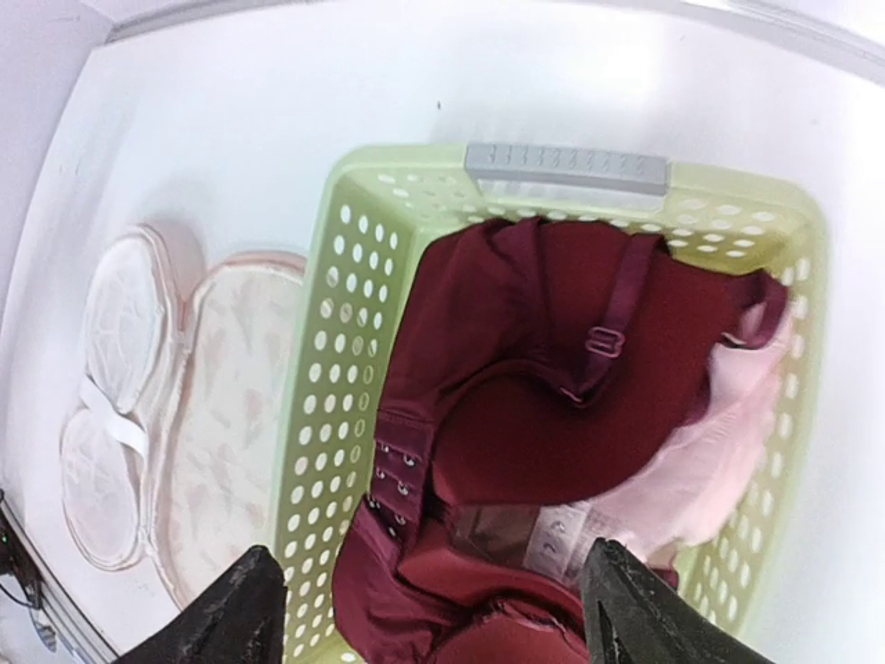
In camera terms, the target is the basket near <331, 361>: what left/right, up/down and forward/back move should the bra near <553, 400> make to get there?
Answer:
left: 9.6cm; up: 1.4cm; forward: 3.3cm
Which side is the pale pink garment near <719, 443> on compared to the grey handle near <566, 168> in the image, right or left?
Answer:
right
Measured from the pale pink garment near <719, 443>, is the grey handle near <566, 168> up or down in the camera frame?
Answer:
up
